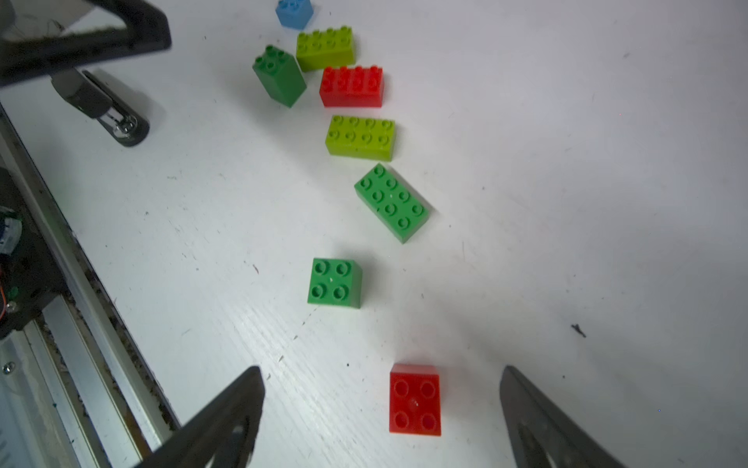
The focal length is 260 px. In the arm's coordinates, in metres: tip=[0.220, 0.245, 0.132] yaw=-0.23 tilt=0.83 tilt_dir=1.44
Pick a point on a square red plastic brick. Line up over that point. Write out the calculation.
Square red plastic brick: at (414, 381)
Where the gripper would land: (393, 359)
Error right in the picture ≈ 0.016 m
Error up in the picture ≈ -0.010 m
Picture right, in the arm's axes = (cos(yaw), sin(yaw)) = (cos(-0.23), sin(-0.23)) = (0.974, -0.228)
Picture up, in the arm's axes = (-sin(yaw), cos(yaw)) = (0.228, 0.974)
Move = error right * picture right + error up * picture up = 0.016 * (0.974, -0.228) + (-0.010) * (0.228, 0.974) = (0.013, -0.013) m
New position = tip + move = (0.220, 0.245) + (0.013, -0.013) = (0.233, 0.232) m
Distance to move = sqrt(0.013^2 + (-0.013)^2) = 0.018 m
Lined up before moving (within 0.02 m)? 0.018 < 0.02, so yes
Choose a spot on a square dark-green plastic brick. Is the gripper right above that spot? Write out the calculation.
Square dark-green plastic brick: at (336, 275)
Where the gripper would land: (393, 359)
Error right in the picture ≈ -0.038 m
Error up in the picture ≈ 0.054 m
Picture right, in the arm's axes = (cos(yaw), sin(yaw)) = (cos(-0.23), sin(-0.23)) = (0.974, -0.228)
Picture up, in the arm's axes = (-sin(yaw), cos(yaw)) = (0.228, 0.974)
Move = error right * picture right + error up * picture up = -0.038 * (0.974, -0.228) + 0.054 * (0.228, 0.974) = (-0.025, 0.061) m
New position = tip + move = (0.220, 0.245) + (-0.025, 0.061) = (0.195, 0.306) m
Distance to move = sqrt((-0.025)^2 + 0.061^2) = 0.066 m
Lined up (within 0.02 m)? 0.066 >= 0.02, so no
